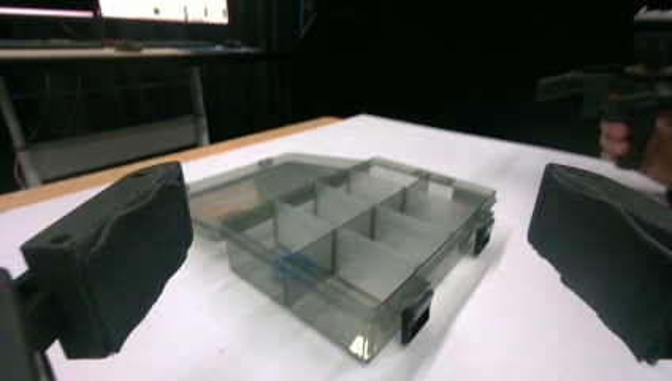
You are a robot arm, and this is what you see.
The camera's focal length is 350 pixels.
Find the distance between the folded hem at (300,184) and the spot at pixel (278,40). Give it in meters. I'd need a view that shows the folded hem, and this one doesn't.
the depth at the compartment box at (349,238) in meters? 0.230m
